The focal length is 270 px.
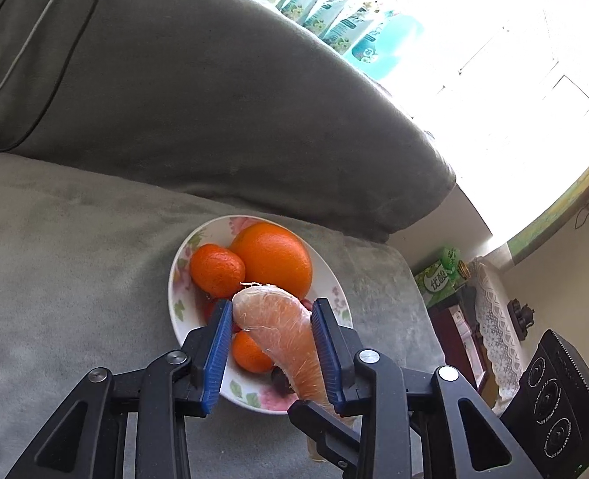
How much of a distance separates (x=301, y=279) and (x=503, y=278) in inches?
66.48

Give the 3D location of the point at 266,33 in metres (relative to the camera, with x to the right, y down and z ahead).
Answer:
(-0.019, -0.164, 0.169)

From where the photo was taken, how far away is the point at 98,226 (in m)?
0.175

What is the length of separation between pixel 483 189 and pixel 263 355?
214.8cm

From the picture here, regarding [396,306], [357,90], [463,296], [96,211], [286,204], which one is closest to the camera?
[96,211]

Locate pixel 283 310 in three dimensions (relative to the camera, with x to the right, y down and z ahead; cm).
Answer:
(-0.5, 3.3, 12.3)

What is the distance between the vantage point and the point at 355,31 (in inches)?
19.26

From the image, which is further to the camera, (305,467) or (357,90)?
(357,90)

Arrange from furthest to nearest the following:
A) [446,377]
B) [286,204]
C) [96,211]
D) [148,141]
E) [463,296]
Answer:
[463,296] > [286,204] > [148,141] > [96,211] > [446,377]

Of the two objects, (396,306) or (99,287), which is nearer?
(99,287)

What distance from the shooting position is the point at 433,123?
1.323 metres

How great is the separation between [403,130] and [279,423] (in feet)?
1.127

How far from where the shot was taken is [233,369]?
17.4 cm

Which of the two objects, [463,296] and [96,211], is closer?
[96,211]

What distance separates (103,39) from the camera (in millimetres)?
120

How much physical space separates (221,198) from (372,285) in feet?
0.798

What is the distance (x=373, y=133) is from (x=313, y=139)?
77 millimetres

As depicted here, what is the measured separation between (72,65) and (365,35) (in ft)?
2.054

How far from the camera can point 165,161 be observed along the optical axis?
0.807 feet

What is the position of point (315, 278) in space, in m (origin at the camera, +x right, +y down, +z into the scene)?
(0.023, 0.040, 0.279)

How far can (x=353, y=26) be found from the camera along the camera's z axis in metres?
0.482

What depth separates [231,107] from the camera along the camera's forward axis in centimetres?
21.9

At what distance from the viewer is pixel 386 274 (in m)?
0.426
